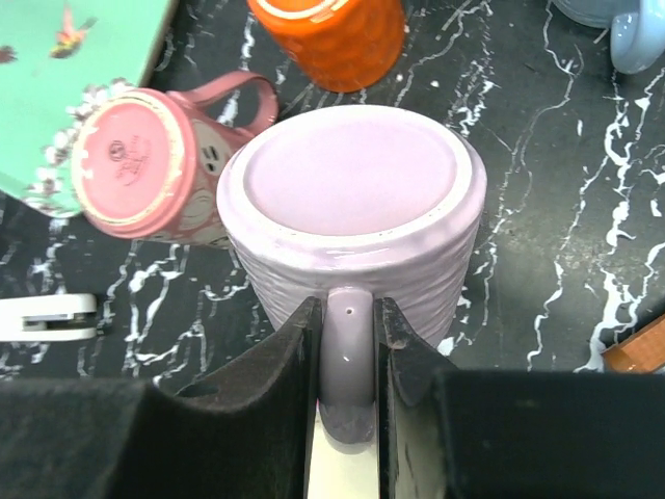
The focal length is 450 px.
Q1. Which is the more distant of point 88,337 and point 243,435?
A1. Farther: point 88,337

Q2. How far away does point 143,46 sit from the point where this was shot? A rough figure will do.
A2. Maybe 41 centimetres.

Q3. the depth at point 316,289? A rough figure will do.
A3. The depth is 15 centimetres.

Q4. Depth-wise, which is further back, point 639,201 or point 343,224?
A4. The farther one is point 639,201.

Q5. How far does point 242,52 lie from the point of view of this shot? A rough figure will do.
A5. 37 centimetres.

